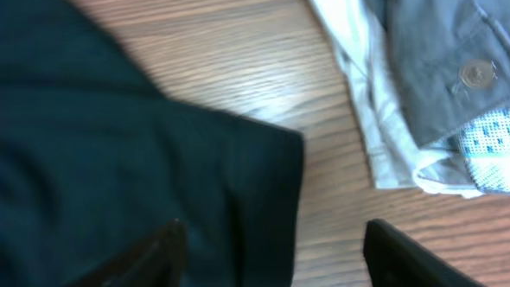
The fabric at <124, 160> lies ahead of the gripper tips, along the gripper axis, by 13.3 centimetres.
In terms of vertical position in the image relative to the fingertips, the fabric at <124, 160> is further up.
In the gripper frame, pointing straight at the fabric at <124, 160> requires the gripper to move down.
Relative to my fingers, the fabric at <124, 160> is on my left.
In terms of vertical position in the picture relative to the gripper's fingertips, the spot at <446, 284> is further down.
